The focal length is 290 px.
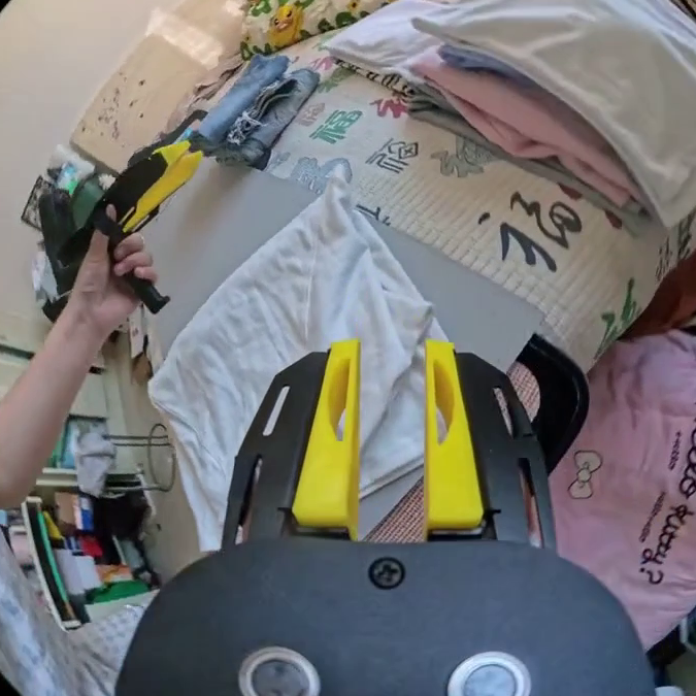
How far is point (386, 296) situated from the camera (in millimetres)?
296

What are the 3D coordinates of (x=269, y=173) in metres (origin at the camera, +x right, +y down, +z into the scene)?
(-0.165, -0.343, 0.514)

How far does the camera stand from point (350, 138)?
1.365ft

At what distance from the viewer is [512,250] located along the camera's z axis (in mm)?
254

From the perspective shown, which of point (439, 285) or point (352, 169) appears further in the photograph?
point (352, 169)

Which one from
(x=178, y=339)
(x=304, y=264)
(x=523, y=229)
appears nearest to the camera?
(x=523, y=229)

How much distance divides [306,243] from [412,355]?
0.206 m

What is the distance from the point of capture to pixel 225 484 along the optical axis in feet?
1.228

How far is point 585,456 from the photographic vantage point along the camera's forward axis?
35.6 centimetres

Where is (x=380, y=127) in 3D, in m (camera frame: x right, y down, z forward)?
(0.041, -0.354, 0.387)

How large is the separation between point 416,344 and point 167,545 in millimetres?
2087

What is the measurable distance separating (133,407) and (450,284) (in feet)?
7.778

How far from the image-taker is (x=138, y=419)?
1.756 metres

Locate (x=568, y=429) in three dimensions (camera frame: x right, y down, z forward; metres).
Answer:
(0.200, 0.076, 0.209)

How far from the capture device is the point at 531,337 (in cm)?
23.1

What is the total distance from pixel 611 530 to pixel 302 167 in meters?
0.870

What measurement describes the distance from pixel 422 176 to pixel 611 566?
76.8cm

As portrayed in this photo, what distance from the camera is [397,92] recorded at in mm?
391

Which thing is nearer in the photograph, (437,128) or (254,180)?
(437,128)

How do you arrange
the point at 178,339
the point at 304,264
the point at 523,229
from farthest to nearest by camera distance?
the point at 178,339, the point at 304,264, the point at 523,229

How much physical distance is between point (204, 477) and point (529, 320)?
1.567 feet

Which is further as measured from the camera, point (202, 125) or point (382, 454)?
point (202, 125)

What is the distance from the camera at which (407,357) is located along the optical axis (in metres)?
0.273
